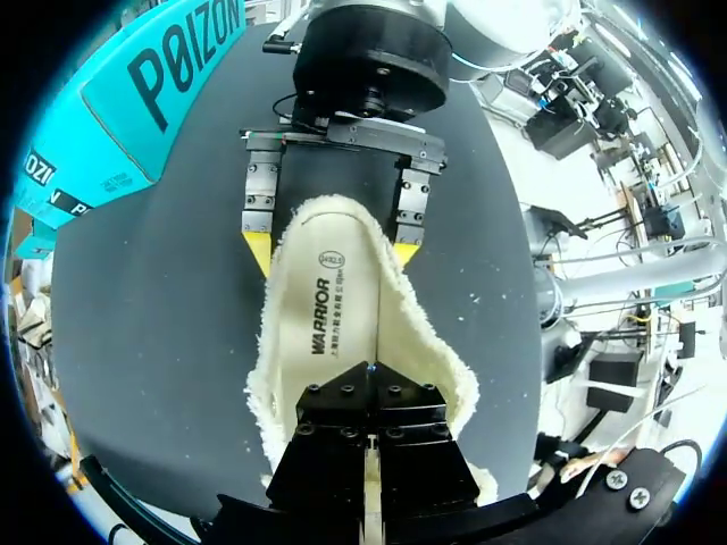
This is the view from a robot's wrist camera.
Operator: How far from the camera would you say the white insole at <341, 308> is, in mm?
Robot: approx. 155mm
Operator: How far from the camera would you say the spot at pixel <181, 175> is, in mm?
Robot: approx. 159mm
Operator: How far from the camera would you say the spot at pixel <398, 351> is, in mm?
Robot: approx. 131mm
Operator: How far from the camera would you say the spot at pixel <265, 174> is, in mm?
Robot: approx. 125mm
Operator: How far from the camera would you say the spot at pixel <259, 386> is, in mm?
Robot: approx. 79mm
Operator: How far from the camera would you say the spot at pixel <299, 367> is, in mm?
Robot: approx. 146mm
